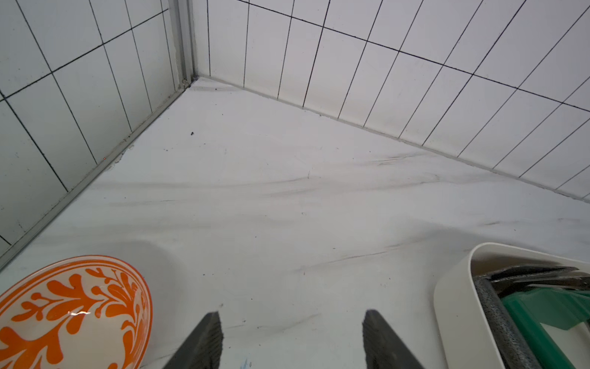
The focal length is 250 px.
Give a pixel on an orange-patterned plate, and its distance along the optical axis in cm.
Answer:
[59,330], 19.2 cm

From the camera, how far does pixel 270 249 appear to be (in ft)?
0.97

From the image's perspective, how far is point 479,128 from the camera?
0.49m

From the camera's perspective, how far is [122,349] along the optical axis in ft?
0.65

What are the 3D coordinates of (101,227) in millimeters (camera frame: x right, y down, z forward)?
(-212, 44, 263)

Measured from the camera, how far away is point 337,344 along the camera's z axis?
0.832 feet

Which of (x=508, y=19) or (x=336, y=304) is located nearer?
(x=336, y=304)

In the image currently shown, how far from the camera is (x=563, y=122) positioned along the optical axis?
45.5 cm

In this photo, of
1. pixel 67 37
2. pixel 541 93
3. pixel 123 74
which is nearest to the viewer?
pixel 67 37

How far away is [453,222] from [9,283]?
0.54m

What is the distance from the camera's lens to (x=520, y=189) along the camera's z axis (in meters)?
0.49

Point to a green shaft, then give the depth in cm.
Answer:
(539, 346), 24.8 cm

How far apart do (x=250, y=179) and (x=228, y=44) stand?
10.94 inches

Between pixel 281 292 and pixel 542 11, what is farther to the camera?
pixel 542 11

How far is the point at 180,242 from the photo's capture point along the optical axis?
0.900 ft

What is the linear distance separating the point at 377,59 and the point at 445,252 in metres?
0.31

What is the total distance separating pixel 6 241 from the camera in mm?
254

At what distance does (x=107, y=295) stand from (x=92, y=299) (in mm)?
12

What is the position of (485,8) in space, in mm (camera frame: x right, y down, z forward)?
(275, -241, 375)
